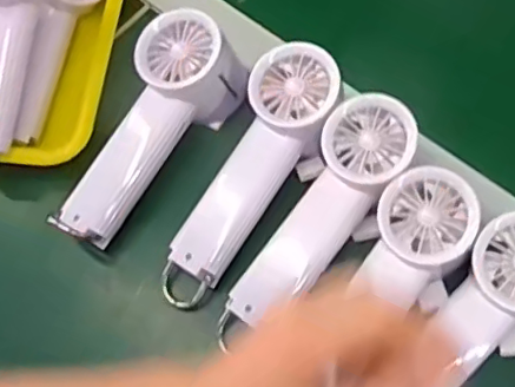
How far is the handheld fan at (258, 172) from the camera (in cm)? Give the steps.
Edge pixels: (311, 43), (187, 310)
Actual size ≈ 20.6 cm
Apparent size = sqrt((311 - 187)^2 + (310 - 43)^2) = 294 px
Focal length ≈ 660 px
Distance = focal length * actual size / apparent size = 660 * 20.6 / 294 = 46.2 cm
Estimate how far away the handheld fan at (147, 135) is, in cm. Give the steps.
Edge pixels: (215, 21), (100, 250)
Actual size ≈ 18.5 cm
Apparent size = sqrt((215 - 100)^2 + (250 - 21)^2) = 256 px
Distance = focal length * actual size / apparent size = 660 * 18.5 / 256 = 47.7 cm
